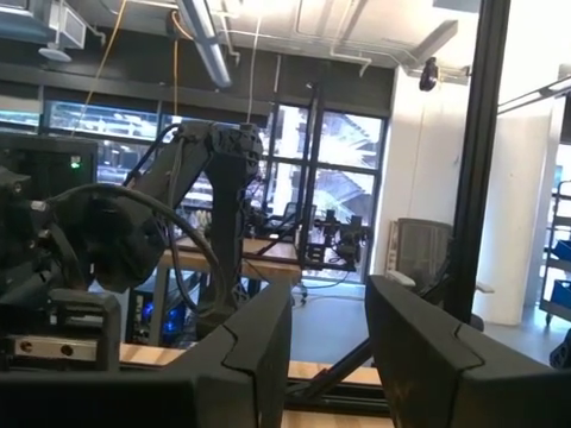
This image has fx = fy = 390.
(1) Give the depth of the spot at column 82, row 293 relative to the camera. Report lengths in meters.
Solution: 0.20 m from the camera.
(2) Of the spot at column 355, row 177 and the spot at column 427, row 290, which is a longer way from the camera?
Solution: The spot at column 355, row 177 is further away.
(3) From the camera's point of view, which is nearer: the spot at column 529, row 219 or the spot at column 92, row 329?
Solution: The spot at column 92, row 329 is closer.
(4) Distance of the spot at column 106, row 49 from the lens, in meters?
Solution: Around 4.45 m.
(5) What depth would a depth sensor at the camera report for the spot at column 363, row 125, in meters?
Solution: 4.61 m or so.
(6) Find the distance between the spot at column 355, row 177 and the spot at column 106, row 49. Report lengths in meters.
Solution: Close to 3.23 m.
